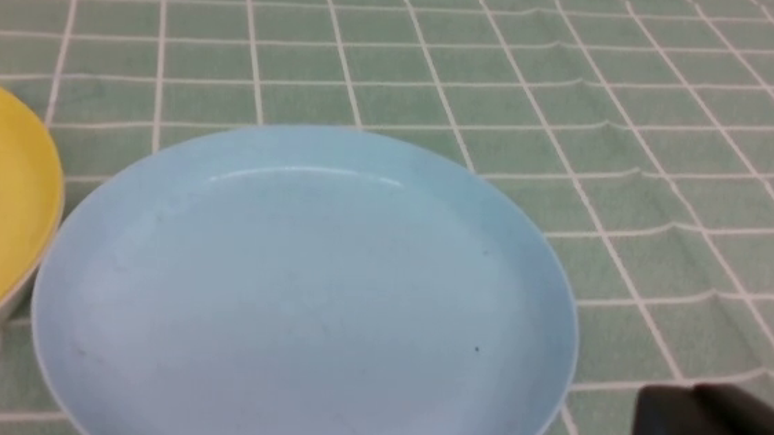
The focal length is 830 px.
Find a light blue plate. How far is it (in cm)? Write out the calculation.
Position in the image: (306, 325)
Edges: (33, 326), (576, 326)
Size in pixels = 576 - 33 = 543 px
Actual size ≈ 18.3 cm
Depth = focal length · actual size / size in pixels = 830 · 18.3 / 543 = 28.0 cm
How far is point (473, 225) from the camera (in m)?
0.344
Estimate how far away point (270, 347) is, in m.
0.292
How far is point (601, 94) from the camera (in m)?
0.444
